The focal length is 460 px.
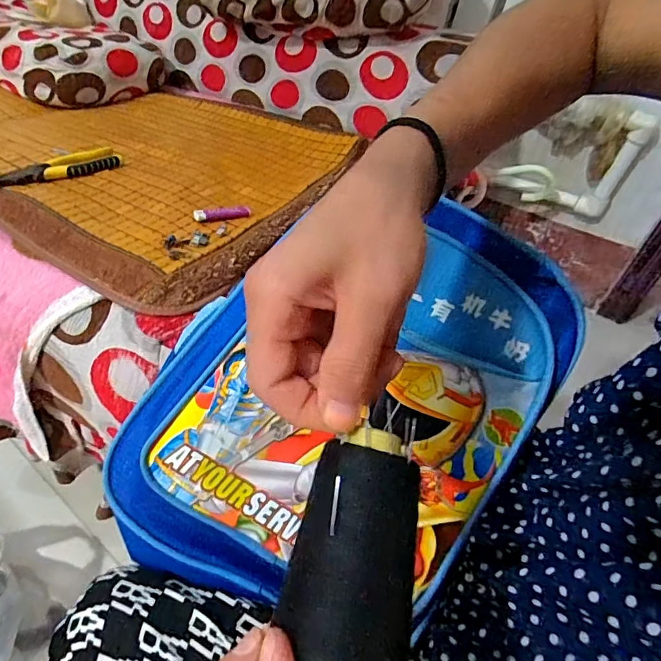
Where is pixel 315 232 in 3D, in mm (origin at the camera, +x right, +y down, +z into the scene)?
(-7, -39, 176)

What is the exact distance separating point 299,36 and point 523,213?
0.76m

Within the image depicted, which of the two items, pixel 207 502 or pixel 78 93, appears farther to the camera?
pixel 78 93

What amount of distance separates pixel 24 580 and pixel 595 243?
142.2cm

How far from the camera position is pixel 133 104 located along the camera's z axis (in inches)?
37.29

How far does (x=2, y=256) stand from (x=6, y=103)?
657mm

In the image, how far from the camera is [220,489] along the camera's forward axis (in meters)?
0.35

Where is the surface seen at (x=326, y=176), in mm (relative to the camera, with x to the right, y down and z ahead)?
(-13, -265, 758)

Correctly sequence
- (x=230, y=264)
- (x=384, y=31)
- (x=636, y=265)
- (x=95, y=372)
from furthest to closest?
(x=636, y=265) → (x=384, y=31) → (x=230, y=264) → (x=95, y=372)

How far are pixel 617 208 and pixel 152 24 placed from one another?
1.29 meters

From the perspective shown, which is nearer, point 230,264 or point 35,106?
point 230,264

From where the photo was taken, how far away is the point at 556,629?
29.7cm

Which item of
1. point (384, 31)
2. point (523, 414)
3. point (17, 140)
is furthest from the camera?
point (384, 31)

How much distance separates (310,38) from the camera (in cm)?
90.4

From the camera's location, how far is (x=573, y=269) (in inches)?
53.44

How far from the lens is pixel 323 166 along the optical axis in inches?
31.39

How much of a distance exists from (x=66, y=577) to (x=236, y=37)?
44.32 inches

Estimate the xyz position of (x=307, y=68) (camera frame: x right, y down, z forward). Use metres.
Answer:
(-0.056, -0.573, 0.942)

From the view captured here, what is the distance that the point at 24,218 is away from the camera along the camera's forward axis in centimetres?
51.7

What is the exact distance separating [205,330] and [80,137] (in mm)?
630

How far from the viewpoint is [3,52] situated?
89.5cm

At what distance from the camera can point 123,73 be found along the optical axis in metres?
0.94

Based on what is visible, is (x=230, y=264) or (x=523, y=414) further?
(x=230, y=264)
